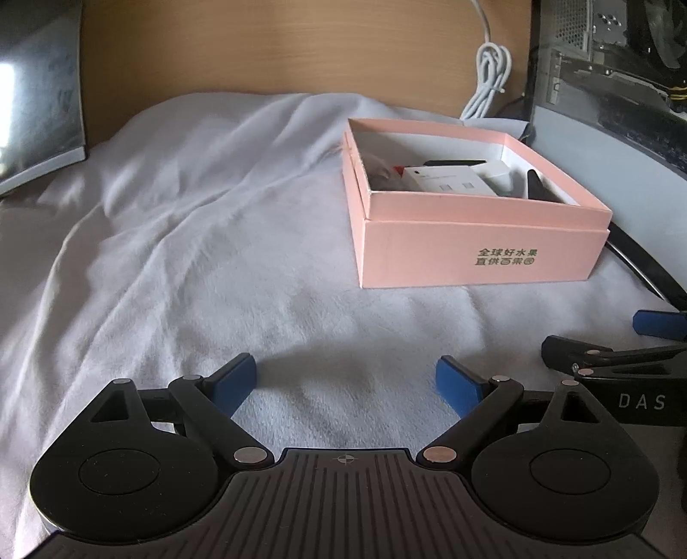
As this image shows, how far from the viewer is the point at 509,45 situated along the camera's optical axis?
33.7 cm

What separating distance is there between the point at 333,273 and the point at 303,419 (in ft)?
0.359

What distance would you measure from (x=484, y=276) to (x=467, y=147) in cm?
20.3

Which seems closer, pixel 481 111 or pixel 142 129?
pixel 142 129

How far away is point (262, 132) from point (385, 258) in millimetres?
241

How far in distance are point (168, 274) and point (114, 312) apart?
5.1 centimetres

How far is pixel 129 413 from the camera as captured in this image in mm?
67

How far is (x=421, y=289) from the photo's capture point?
20.8 centimetres

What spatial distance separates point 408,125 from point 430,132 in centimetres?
2.6

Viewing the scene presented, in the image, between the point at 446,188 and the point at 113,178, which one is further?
the point at 113,178

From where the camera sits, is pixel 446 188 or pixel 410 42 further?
pixel 410 42

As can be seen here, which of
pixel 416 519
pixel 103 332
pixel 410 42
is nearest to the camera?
pixel 416 519

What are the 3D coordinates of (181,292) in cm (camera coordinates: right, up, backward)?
(-11.1, -0.6, -20.1)

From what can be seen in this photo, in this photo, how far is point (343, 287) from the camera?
20.9 cm

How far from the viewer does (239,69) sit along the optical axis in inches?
13.18

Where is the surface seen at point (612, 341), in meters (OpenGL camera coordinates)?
(0.189, -0.040, -0.166)

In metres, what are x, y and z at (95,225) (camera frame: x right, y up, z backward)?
(-0.272, 0.064, -0.271)

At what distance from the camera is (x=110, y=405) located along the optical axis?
71 mm

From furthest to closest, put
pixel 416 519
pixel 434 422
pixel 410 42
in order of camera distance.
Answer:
1. pixel 410 42
2. pixel 434 422
3. pixel 416 519

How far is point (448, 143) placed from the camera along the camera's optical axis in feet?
1.080

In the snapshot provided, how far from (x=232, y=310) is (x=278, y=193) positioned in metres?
0.160

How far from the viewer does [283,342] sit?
173 millimetres

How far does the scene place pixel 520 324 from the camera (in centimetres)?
18.2
